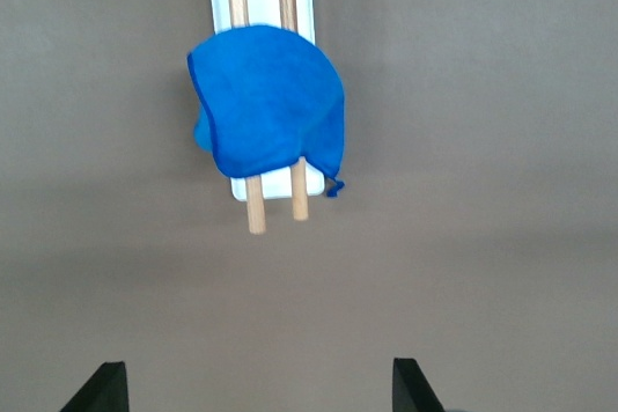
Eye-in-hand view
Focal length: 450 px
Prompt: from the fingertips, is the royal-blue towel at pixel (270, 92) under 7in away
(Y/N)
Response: N.

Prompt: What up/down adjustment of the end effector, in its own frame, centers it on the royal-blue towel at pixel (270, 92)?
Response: 5.0in up.

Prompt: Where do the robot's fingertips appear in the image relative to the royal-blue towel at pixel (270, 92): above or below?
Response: Below.

